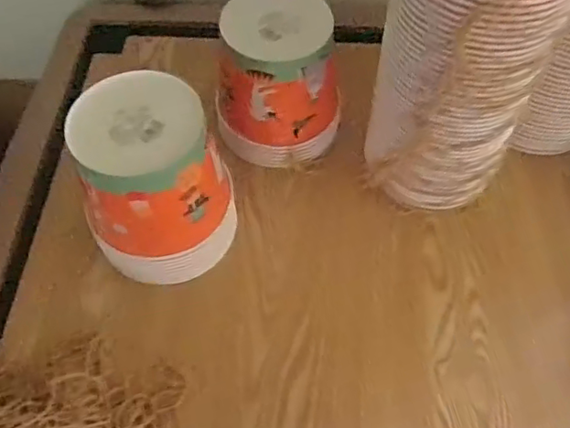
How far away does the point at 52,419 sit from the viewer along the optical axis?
565mm

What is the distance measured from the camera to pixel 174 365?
62.4cm

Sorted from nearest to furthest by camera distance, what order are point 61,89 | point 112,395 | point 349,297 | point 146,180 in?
point 146,180
point 112,395
point 349,297
point 61,89

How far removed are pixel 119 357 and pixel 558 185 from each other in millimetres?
558

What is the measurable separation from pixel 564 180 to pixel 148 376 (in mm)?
546

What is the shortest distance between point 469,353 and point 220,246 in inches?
11.84

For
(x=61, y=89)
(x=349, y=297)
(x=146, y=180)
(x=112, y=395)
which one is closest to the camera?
(x=146, y=180)

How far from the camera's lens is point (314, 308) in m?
0.658

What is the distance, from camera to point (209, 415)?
603 millimetres

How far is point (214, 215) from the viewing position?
625mm

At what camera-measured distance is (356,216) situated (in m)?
0.718

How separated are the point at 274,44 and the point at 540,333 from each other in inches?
17.07

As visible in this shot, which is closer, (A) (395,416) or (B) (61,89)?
(A) (395,416)

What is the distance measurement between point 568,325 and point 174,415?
1.421ft

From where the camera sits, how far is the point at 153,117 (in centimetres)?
55.5

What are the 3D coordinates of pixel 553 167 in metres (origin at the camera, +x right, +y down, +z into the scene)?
(0.339, -0.058, 0.736)

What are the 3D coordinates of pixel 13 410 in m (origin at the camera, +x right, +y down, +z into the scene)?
(-0.260, 0.187, 0.575)

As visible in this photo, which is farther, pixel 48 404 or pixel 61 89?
pixel 61 89

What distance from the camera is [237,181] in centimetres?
73.5

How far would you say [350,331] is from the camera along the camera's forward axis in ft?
2.124

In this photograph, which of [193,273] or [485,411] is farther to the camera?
[193,273]

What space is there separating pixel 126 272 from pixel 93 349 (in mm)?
95

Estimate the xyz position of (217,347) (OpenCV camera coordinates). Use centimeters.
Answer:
(-7.2, 14.2, 63.5)
